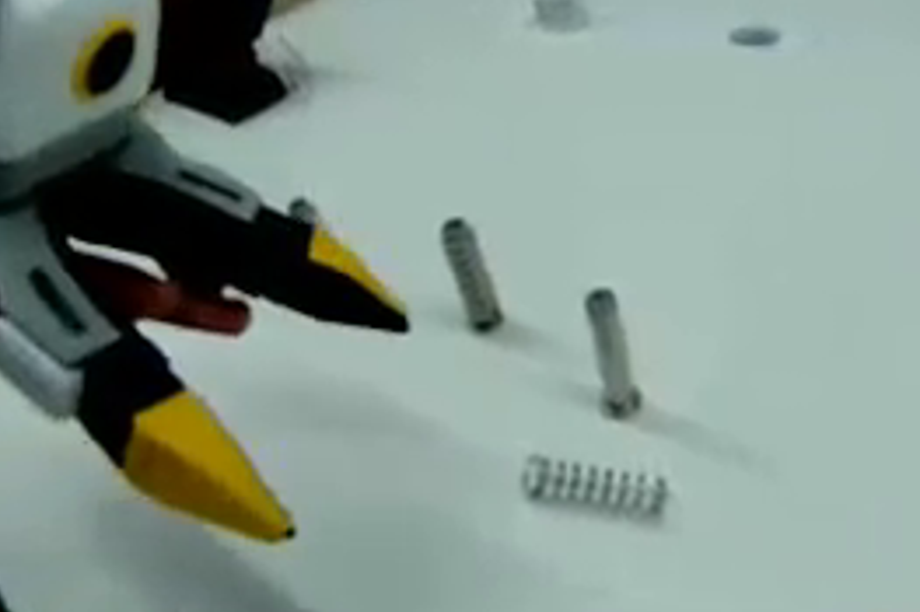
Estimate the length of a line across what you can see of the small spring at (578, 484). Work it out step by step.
Actual size ≈ 5.5 cm
Opposite edges: (522, 475), (667, 499)
Size in the image = sqrt((667 - 522)^2 + (499 - 475)^2) = 147 px
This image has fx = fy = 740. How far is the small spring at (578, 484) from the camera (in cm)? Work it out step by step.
Depth = focal length * actual size / size in the image = 740 * 5.5 / 147 = 27.7 cm
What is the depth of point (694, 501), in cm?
25.2
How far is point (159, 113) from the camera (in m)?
0.73
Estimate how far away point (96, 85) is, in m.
0.18
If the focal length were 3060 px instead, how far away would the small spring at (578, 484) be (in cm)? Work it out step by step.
Depth = focal length * actual size / size in the image = 3060 * 5.5 / 147 = 114.5 cm
